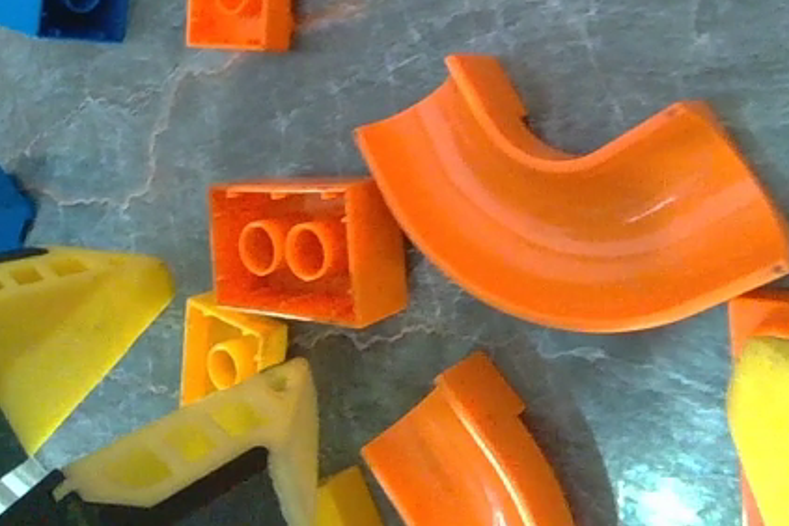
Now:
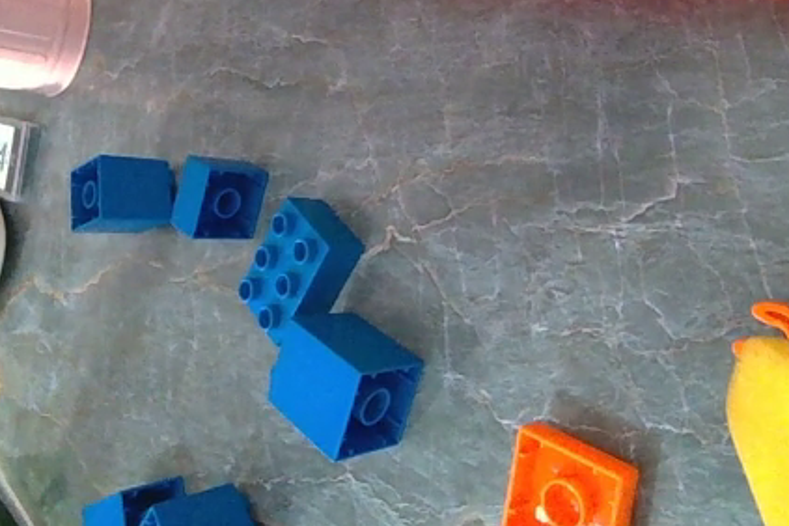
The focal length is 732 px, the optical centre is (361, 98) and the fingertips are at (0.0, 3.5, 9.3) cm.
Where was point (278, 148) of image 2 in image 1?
out of view
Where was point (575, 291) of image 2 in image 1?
out of view
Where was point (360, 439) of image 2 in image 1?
[69, 23]
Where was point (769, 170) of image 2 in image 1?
out of view
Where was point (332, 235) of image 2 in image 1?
out of view
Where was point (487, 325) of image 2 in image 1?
out of view
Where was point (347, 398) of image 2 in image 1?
out of view
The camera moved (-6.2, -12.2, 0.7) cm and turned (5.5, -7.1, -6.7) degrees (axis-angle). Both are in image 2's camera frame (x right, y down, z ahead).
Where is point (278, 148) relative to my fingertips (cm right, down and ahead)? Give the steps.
Same point in image 1: out of view, so can't triangulate
Estimated depth ≈ 32.2 cm
Right of the camera = (x - centre x) * depth / focal length = (278 - 361) * 32.2 / 732 = -3.7 cm
Down from the camera = (y - centre y) * depth / focal length = (148 - 98) * 32.2 / 732 = 2.2 cm
From the fingertips = (right, down, depth) - fingertips = (-3.7, 2.2, 32.2) - (0.0, 3.5, 9.3) = (-3.7, -1.3, 22.9) cm
Between the fingers? no
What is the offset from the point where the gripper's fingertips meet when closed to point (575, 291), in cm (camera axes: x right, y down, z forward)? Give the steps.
Same point in image 1: out of view, so can't triangulate
Estimated depth ≈ 21.5 cm
Right of the camera = (x - centre x) * depth / focal length = (575 - 361) * 21.5 / 732 = 6.3 cm
Down from the camera = (y - centre y) * depth / focal length = (291 - 98) * 21.5 / 732 = 5.7 cm
From the fingertips = (right, down, depth) - fingertips = (6.3, 5.7, 21.5) - (0.0, 3.5, 9.3) = (6.3, 2.2, 12.2) cm
Between the fingers? no
